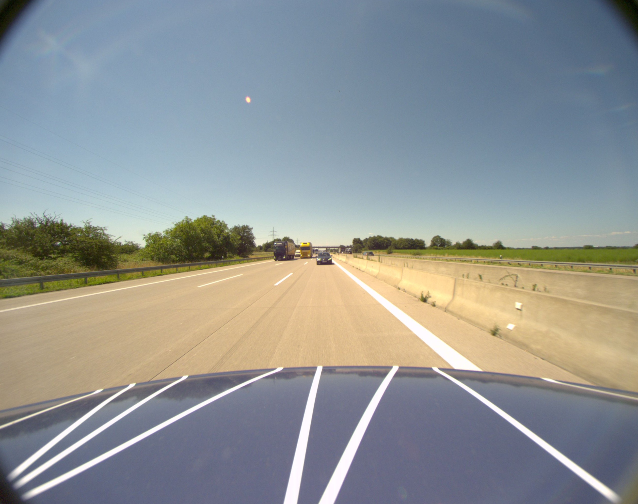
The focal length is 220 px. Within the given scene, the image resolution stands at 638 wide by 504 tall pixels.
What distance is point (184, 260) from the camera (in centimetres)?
3402

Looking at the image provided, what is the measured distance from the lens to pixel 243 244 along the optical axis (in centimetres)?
5784

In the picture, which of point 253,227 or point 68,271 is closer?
point 68,271

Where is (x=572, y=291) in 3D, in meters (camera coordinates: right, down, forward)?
(5.37, 0.79, 4.77)

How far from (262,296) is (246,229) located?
53.2 m

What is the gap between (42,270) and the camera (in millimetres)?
17173

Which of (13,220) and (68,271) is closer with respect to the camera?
(68,271)

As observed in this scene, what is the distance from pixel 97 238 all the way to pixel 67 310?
2148 cm

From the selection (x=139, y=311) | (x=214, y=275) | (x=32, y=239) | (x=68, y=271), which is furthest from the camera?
(x=32, y=239)

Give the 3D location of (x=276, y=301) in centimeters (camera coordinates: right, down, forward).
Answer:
(-149, 160, 759)

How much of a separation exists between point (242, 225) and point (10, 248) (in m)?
41.4

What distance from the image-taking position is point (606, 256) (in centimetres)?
3423

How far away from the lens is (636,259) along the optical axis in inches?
1272

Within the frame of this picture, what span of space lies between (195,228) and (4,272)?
2278cm

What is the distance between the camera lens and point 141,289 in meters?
11.4

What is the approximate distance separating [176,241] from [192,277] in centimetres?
2567

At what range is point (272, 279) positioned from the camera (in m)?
13.7

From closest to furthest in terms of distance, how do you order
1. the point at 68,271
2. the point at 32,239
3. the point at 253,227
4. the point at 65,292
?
1. the point at 65,292
2. the point at 68,271
3. the point at 32,239
4. the point at 253,227

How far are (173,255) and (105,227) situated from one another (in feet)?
39.6

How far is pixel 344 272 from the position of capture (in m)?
17.2

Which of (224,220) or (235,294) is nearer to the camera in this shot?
(235,294)

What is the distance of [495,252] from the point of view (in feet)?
167

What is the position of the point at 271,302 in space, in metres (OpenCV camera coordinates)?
(-1.63, 1.62, 7.50)
